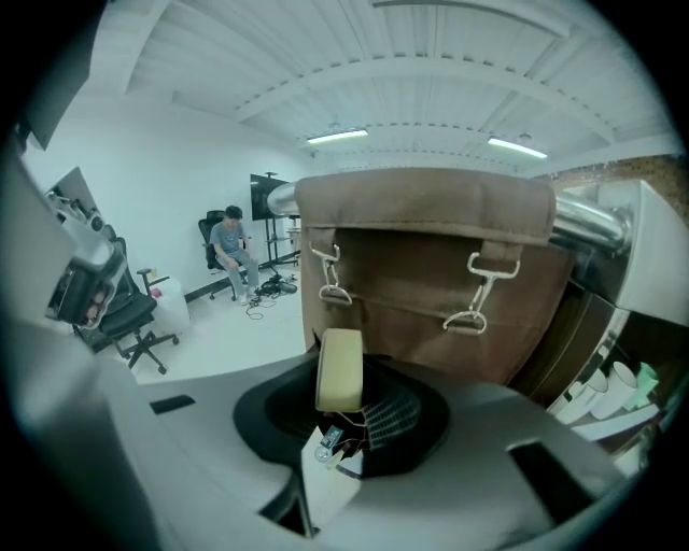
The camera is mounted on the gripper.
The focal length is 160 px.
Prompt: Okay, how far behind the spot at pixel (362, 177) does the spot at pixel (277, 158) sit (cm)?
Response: 286.7 cm farther.

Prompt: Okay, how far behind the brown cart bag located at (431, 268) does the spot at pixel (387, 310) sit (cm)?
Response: 3.1 cm farther.

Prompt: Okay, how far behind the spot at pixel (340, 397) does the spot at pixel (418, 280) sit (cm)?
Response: 4.1 cm farther.

